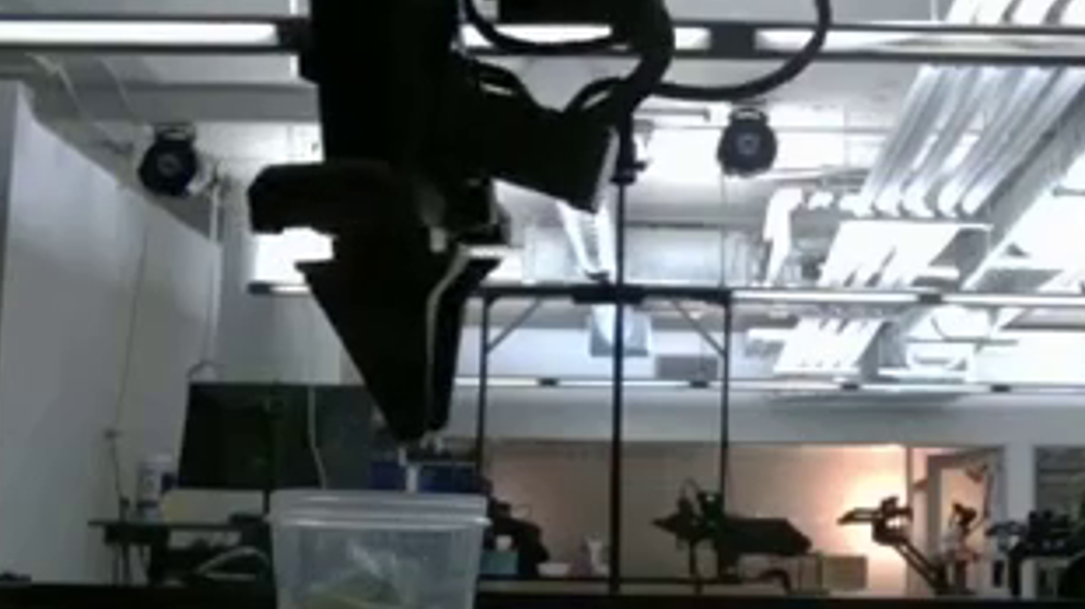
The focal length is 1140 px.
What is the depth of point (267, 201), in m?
0.359
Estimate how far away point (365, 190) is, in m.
0.358
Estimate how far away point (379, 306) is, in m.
0.423
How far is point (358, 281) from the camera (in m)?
0.419
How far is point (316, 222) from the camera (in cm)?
36.0
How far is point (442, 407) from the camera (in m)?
0.484
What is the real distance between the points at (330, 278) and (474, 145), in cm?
7.1
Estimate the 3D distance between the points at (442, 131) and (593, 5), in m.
0.079
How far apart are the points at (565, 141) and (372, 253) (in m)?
0.082
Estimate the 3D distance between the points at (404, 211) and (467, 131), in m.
0.073
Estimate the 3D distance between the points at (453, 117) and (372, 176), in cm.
7.1
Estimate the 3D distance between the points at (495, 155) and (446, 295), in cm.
7.9
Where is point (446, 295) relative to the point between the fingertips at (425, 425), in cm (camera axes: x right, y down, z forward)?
0.5, -5.5, 1.6
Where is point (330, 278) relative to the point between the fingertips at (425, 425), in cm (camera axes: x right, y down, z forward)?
-2.3, -5.1, -5.2
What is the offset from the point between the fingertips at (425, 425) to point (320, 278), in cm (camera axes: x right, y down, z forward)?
-2.7, -5.1, -5.2
